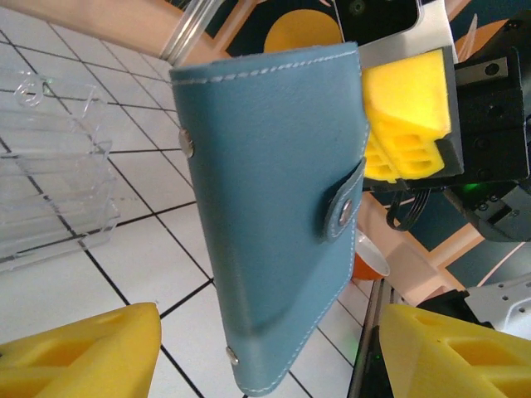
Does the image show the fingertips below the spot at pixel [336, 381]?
No.
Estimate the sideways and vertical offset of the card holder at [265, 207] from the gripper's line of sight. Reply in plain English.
0.0 inches to the left and 1.3 inches up should do it.
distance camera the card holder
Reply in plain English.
3.3 inches, roughly.
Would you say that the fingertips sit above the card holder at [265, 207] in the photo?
No.
